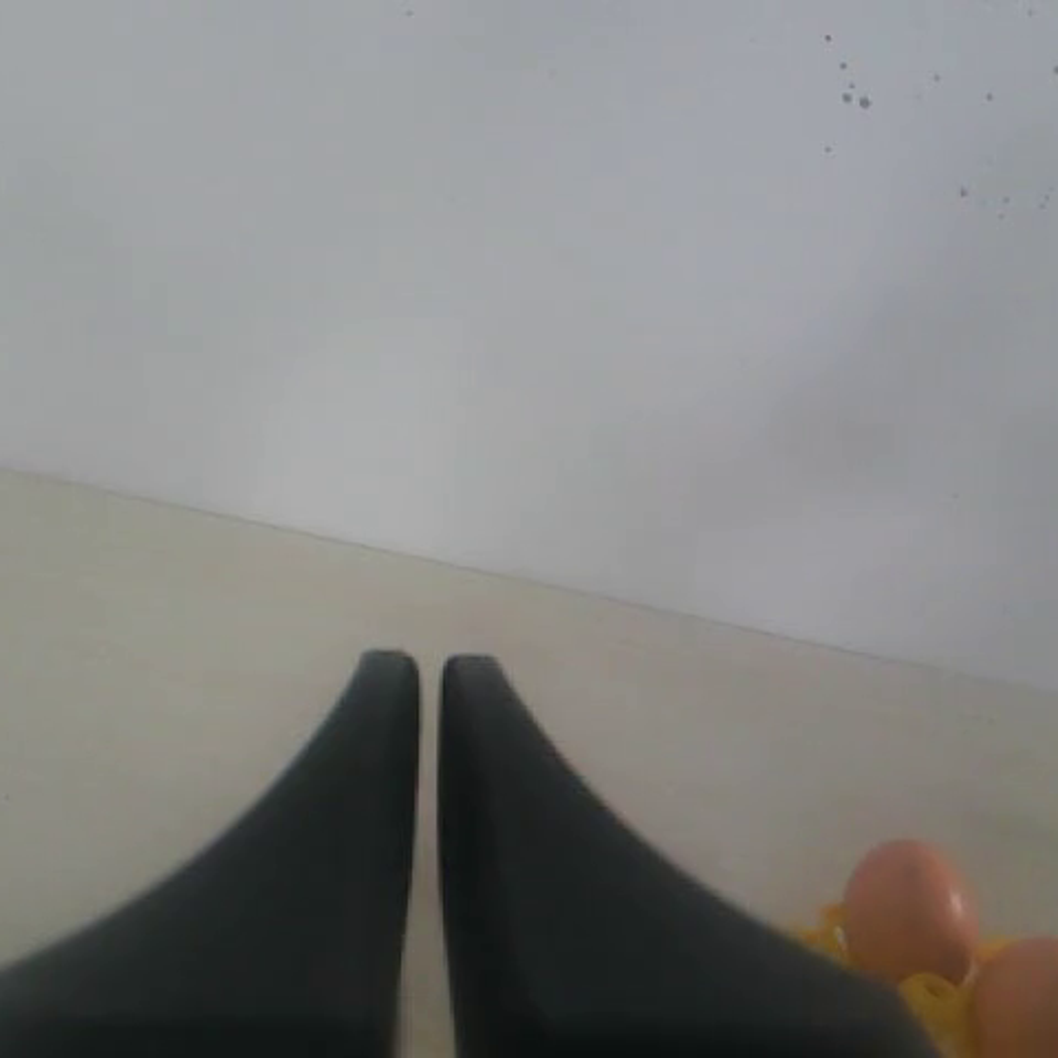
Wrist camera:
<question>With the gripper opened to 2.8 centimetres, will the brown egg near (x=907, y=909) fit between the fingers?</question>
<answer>no</answer>
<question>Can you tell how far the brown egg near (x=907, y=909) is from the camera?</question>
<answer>372 millimetres</answer>
